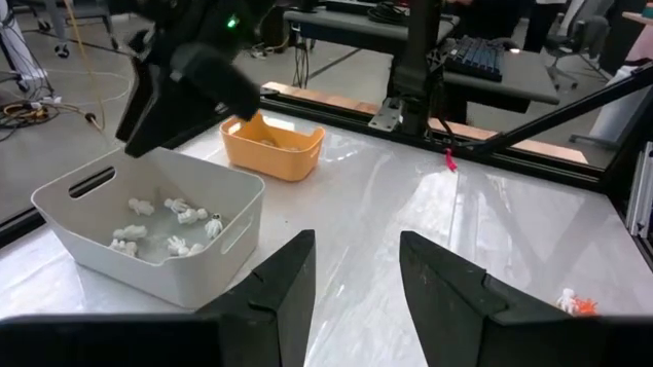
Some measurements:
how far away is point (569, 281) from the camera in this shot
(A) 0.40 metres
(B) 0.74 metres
(A)
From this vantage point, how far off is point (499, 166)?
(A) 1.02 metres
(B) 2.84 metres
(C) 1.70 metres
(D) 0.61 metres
(D)
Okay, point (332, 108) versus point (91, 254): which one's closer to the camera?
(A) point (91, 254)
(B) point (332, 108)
(A)
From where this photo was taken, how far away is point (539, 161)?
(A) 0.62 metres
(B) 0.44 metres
(A)
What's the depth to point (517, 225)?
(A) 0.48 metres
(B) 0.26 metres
(A)
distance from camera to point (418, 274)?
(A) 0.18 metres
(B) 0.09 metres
(B)
